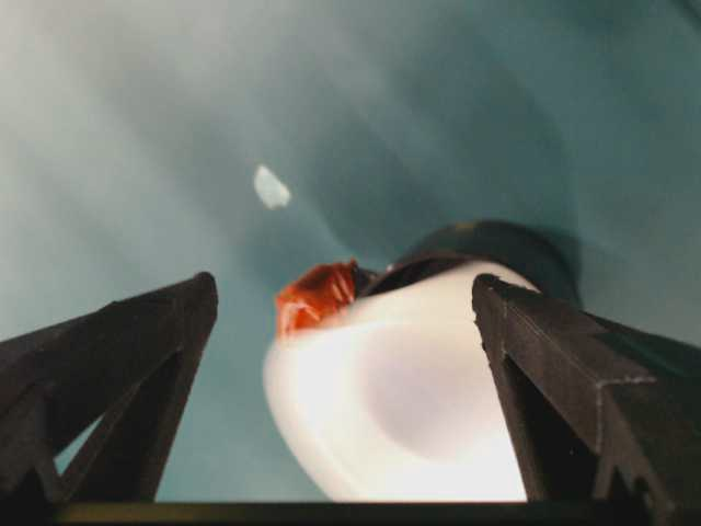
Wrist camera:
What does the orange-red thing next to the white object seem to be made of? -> It seems to be made of a thin, crinkled material such as plastic film or foil.
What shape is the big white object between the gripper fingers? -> It has a smooth, rounded shape with curved edges.
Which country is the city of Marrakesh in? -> Marrakesh is in Morocco.
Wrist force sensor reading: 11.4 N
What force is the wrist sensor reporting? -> The wrist sensor is reporting a force of 11.4 N.
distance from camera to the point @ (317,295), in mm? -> Estimated at 237 mm.
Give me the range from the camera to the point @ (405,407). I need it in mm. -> Looks like 231 mm.
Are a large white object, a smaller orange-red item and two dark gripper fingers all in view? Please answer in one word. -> Yes
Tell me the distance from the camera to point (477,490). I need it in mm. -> Point (477,490) sits about 225 mm away.
